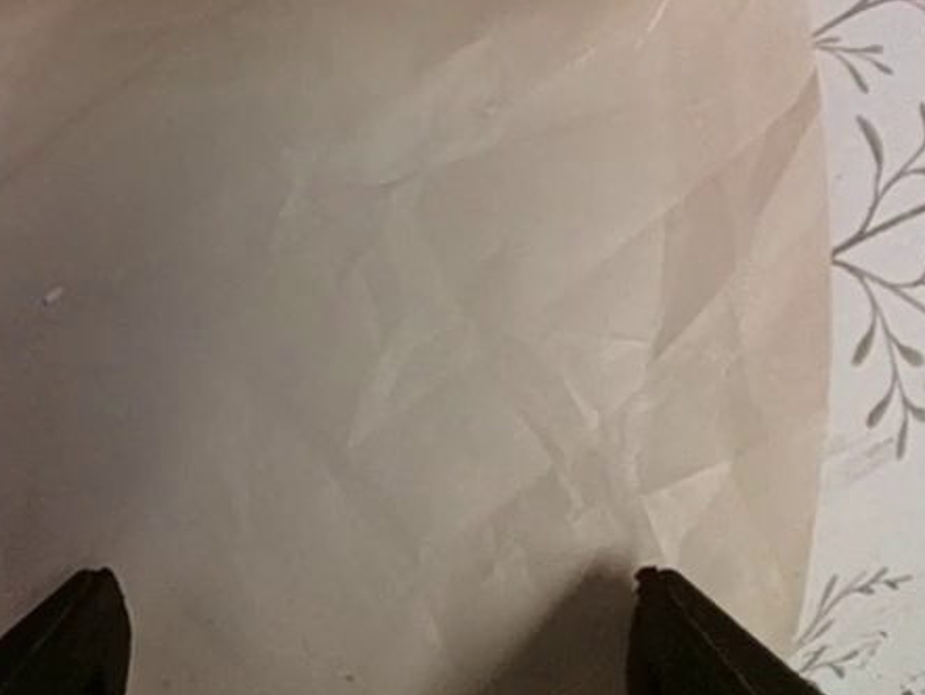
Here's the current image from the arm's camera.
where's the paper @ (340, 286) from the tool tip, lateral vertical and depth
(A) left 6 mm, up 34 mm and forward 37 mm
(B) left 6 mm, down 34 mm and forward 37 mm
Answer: A
